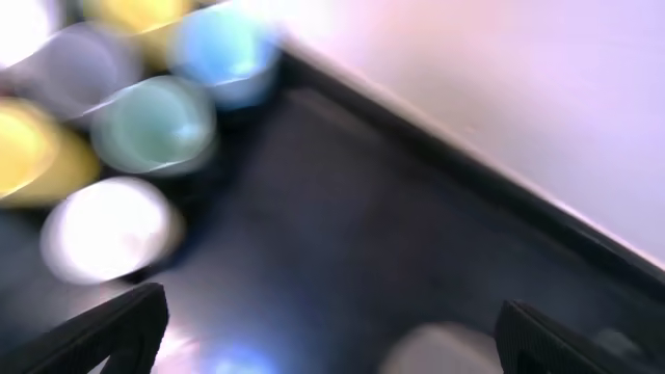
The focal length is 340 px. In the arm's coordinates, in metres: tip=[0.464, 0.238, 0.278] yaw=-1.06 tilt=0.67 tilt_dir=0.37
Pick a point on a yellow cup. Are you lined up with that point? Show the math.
Yellow cup: pixel (49, 164)
Going straight down, the gripper lands at: (304, 264)
Offset right in the picture ≈ -0.200 m
Offset up in the picture ≈ 0.074 m
Picture right, in the arm's axes = (cos(yaw), sin(yaw)) = (cos(-1.06), sin(-1.06)) = (0.489, -0.872)
Picture up, in the arm's axes = (-sin(yaw), cos(yaw)) = (0.872, 0.489)
Move = offset right · picture right + offset up · picture up = -0.200 · (0.489, -0.872) + 0.074 · (0.872, 0.489) = (-0.033, 0.211) m
Target = tip + move = (0.464, 0.238) + (-0.033, 0.211) = (0.431, 0.449) m
Length of the move = √((-0.033)² + 0.211²) = 0.214 m
Lined up (within 0.02 m)? 0.214 ≥ 0.02, so no
